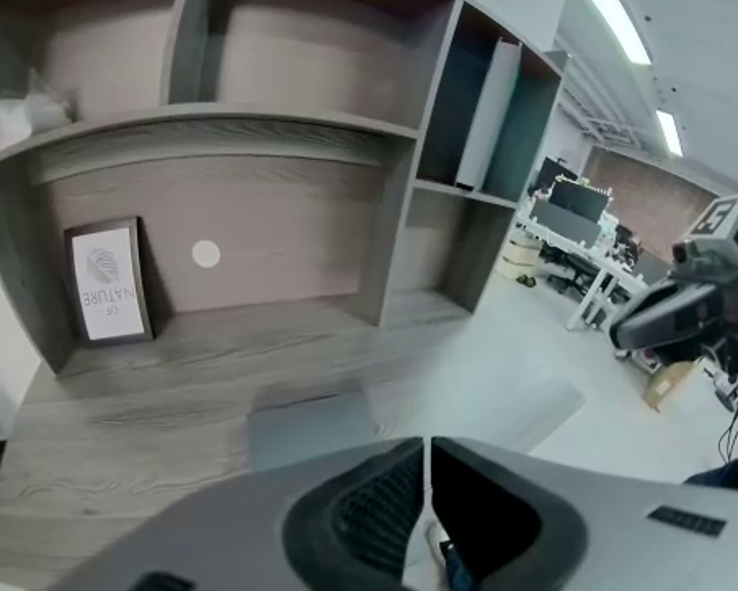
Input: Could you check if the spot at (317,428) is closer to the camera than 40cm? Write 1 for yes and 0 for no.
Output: 1
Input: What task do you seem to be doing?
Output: Possibly handling items at a shelf unit
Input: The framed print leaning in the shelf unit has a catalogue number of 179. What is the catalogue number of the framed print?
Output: The framed print's catalogue number is 179.
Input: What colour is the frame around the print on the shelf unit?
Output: Dark grey
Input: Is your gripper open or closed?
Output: Closed, or very nearly closed
